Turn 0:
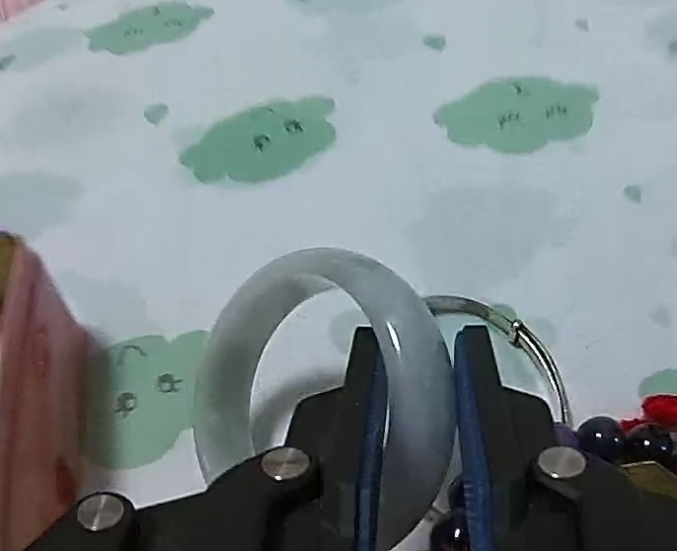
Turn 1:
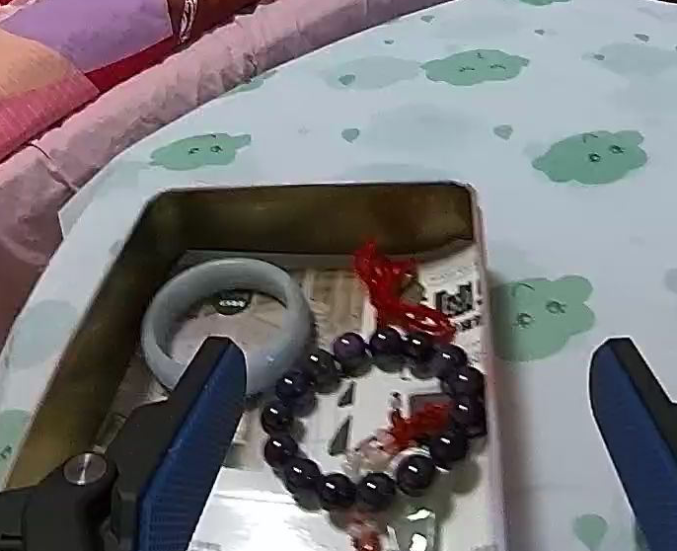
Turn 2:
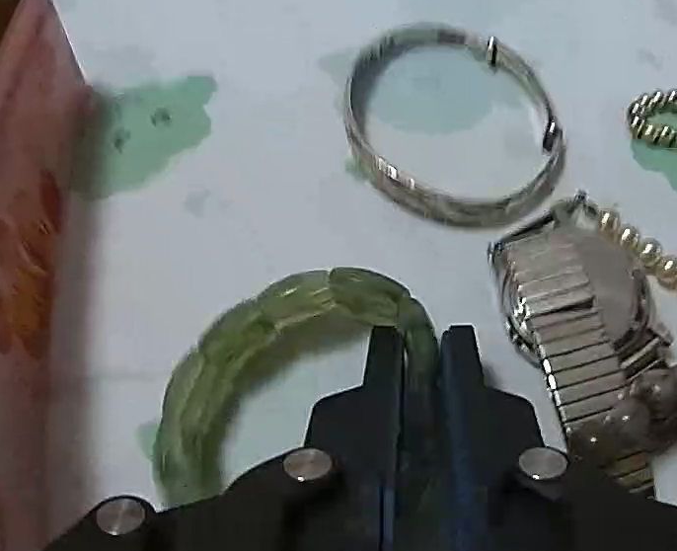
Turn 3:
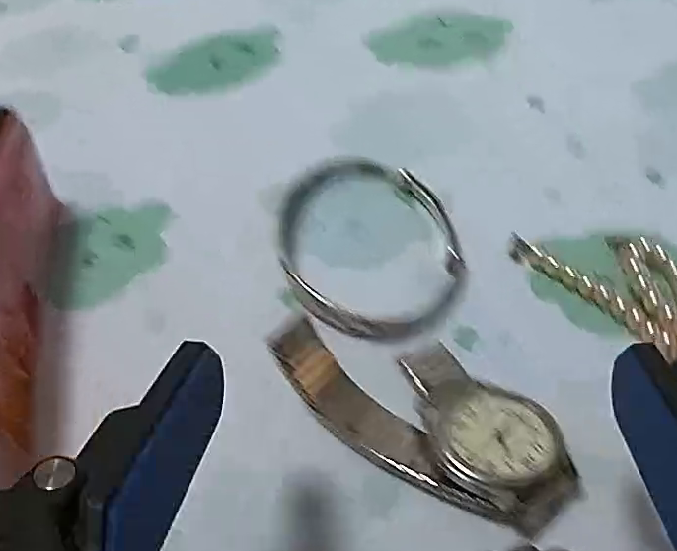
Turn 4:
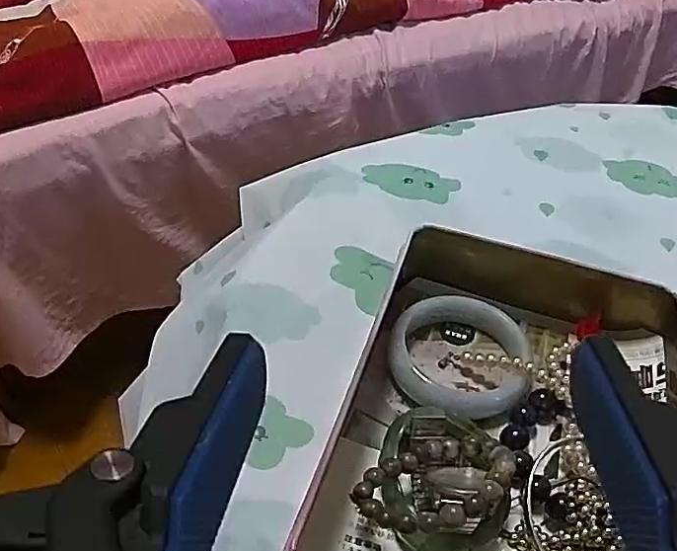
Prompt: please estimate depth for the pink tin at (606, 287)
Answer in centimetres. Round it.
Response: 30

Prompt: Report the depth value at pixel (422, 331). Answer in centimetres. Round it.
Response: 32

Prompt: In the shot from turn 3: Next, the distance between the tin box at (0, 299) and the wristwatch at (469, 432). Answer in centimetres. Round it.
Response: 14

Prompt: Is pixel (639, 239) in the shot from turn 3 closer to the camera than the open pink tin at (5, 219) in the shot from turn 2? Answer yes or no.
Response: No

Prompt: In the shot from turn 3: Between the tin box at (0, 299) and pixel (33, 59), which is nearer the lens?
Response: tin box at (0, 299)

